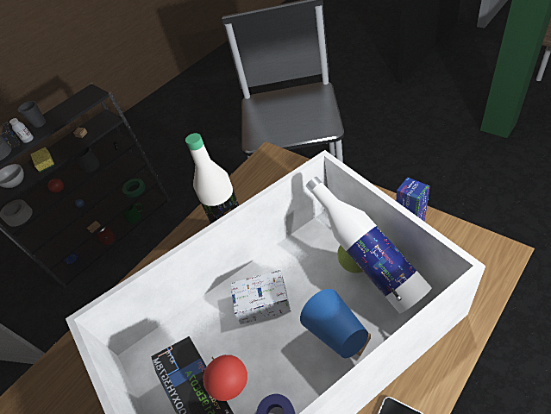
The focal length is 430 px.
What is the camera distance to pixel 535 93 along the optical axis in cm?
242.2

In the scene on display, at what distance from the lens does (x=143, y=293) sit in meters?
0.819

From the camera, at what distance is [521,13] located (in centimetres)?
180.5

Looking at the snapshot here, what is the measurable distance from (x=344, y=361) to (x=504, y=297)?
0.333 metres

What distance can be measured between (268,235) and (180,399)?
1.295ft

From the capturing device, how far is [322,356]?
0.798 m

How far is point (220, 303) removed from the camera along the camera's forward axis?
0.914 m

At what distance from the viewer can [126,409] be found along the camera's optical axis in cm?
69.3

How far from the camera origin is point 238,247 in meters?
0.912

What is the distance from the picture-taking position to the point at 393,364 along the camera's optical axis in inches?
27.03

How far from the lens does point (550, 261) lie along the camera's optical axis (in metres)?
1.742

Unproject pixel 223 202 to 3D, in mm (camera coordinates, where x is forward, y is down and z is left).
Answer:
(902, -9, 109)

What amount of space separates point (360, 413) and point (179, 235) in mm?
587

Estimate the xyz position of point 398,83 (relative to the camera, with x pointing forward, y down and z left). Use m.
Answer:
(2.705, -0.774, -0.775)

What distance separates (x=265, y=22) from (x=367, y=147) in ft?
2.955

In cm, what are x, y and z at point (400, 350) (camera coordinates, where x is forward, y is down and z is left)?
(66.3, 22.6, -19.7)

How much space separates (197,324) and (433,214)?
577 mm
